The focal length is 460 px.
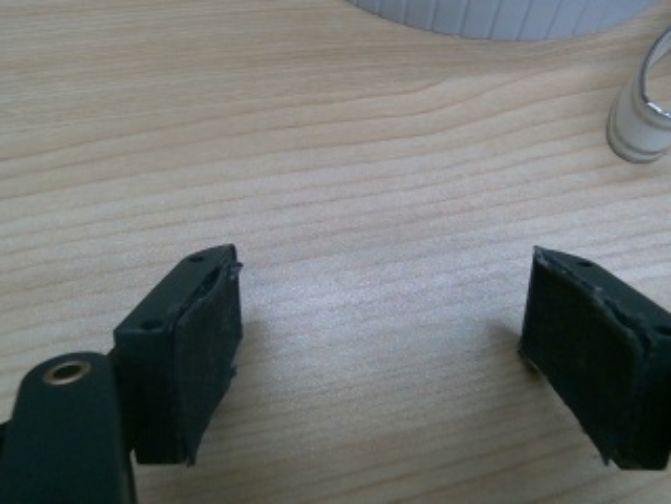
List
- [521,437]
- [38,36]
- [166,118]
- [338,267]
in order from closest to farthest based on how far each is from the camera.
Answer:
[521,437] < [338,267] < [166,118] < [38,36]

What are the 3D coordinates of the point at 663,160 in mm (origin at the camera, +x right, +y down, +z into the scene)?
(97, -27, 132)

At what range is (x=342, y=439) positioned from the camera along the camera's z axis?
0.311 feet

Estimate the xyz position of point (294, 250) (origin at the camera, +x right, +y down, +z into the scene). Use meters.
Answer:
(-0.010, 0.000, 0.117)

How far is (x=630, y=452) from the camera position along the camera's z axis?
65 millimetres

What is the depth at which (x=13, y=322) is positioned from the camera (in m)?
0.11

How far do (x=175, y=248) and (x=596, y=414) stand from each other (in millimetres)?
99

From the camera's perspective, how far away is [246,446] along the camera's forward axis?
0.09 m

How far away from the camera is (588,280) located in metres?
0.07

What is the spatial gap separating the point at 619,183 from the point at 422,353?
0.08 meters

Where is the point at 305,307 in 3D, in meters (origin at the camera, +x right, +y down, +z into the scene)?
(-0.007, 0.013, 0.110)

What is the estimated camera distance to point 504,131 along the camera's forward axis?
0.14 meters

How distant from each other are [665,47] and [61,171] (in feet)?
0.62

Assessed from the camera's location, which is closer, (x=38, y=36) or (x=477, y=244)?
(x=477, y=244)

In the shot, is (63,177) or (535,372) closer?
(535,372)

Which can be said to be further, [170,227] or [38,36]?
[38,36]

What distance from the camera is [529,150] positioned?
13.4 centimetres

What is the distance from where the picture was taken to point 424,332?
0.349 ft

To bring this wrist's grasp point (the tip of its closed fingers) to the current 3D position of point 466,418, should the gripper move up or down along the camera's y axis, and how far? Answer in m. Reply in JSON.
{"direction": "down", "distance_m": 0.028}

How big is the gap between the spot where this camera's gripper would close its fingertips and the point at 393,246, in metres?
0.01

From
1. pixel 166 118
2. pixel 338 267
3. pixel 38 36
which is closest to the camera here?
pixel 338 267

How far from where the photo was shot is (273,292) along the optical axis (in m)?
0.11

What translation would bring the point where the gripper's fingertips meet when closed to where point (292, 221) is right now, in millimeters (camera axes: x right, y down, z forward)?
(-22, -16, 9)

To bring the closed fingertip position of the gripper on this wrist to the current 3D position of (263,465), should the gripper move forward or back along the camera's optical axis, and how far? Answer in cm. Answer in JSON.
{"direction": "back", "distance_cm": 2.1}

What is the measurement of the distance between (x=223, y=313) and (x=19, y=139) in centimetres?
10.4

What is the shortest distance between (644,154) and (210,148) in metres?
0.13

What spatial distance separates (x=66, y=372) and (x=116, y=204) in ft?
0.24
